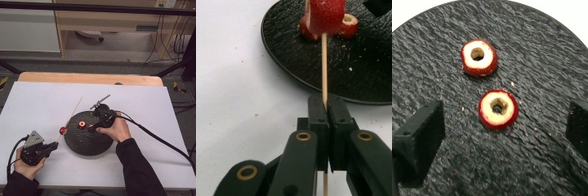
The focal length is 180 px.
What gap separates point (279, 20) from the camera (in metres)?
0.214

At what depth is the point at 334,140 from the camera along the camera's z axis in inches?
3.02

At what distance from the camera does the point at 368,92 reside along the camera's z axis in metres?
0.159

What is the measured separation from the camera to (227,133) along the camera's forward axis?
0.146 meters

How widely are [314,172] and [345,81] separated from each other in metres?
0.133

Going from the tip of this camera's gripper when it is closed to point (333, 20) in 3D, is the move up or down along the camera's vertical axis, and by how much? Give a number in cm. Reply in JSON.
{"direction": "up", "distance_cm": 4.9}

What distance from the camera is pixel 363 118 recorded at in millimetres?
164

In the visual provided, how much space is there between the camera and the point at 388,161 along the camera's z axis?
0.055 m

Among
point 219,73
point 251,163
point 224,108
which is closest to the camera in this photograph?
point 251,163

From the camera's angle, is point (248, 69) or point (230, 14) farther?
point (230, 14)

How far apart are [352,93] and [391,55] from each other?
97 millimetres

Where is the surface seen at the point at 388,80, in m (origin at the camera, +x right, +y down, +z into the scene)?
(0.098, -0.018, 0.178)

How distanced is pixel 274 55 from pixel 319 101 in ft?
0.301

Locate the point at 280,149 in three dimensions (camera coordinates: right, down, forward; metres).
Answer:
(-0.010, 0.041, 0.142)

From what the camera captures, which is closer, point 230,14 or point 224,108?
point 224,108

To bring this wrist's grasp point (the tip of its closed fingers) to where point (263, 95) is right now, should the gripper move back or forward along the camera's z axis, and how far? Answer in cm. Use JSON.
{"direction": "forward", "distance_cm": 5.9}

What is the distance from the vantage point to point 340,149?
77 mm

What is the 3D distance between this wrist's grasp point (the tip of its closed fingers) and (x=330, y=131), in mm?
32

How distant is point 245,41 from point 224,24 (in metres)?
0.043

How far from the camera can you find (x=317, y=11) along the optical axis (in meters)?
0.092

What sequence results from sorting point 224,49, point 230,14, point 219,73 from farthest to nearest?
point 230,14, point 224,49, point 219,73

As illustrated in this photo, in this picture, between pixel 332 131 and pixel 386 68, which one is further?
pixel 386 68

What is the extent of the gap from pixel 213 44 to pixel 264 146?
13.7cm

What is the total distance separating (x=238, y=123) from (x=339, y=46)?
14.3 centimetres

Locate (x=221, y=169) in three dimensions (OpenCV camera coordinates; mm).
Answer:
(-52, 52, 131)

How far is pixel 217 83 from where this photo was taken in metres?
0.176

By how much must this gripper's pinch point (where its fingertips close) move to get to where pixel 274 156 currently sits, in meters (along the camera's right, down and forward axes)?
(-0.032, 0.038, 0.026)
